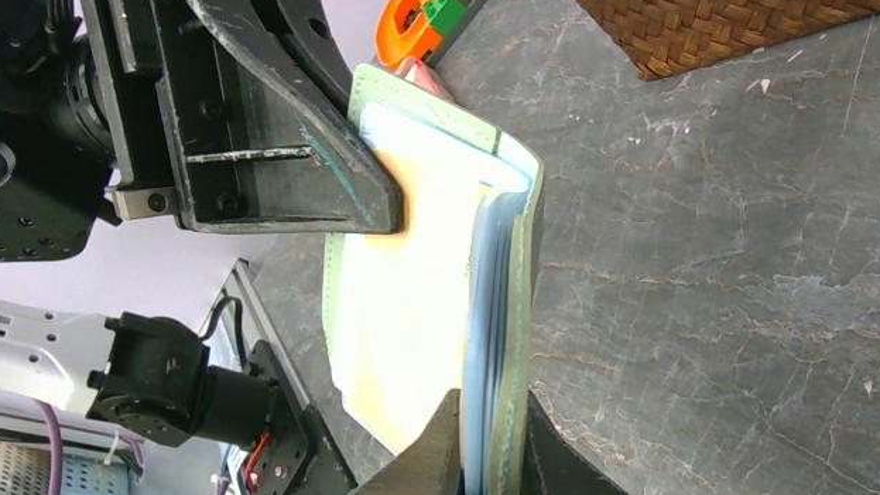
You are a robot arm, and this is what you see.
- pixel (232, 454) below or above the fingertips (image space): below
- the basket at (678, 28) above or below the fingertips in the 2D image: above
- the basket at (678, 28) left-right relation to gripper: right
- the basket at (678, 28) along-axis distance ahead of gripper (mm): 231
